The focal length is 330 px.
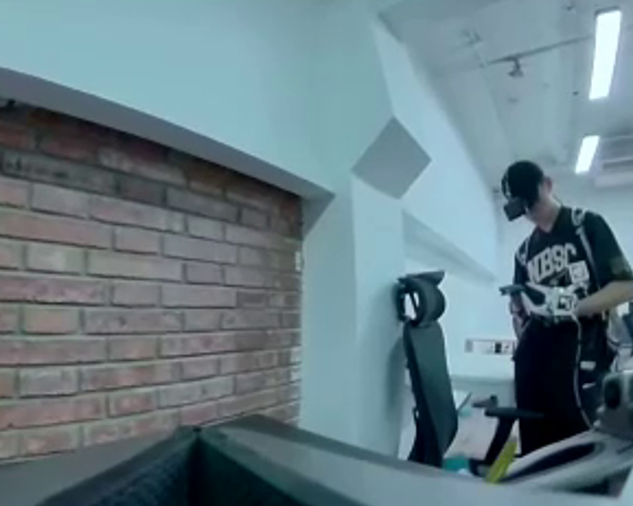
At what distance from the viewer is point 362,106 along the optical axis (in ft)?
3.404

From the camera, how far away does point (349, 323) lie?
39.63 inches

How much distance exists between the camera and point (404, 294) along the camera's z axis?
1.197 m

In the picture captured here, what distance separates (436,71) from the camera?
2.771 meters

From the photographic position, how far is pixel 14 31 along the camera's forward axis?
32.6 centimetres

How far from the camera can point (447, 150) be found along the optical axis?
2.631 m

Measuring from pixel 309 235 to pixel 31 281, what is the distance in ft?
2.708

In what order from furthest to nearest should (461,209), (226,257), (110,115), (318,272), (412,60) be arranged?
(461,209) → (412,60) → (318,272) → (226,257) → (110,115)

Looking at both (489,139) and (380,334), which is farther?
(489,139)

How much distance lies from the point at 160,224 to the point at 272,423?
0.574 meters

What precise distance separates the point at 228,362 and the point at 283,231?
0.444 meters

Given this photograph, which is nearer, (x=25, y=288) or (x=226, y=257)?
(x=25, y=288)

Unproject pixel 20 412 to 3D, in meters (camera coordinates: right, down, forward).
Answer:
(-0.487, 0.286, 0.378)

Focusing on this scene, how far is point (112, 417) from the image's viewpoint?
52.6 cm

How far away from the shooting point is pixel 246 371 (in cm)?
85.4

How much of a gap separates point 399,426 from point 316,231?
2.598 feet

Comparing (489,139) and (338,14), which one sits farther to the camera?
(489,139)

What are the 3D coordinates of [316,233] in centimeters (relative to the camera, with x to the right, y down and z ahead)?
(0.1, -6.3, 109.3)

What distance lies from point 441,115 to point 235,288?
2.542m

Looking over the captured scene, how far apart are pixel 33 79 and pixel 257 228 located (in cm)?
67.6

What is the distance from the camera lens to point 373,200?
1.166 meters

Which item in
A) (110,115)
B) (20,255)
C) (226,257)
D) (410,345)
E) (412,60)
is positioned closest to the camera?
(20,255)

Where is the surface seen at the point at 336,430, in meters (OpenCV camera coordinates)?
(0.084, 0.537, 0.969)
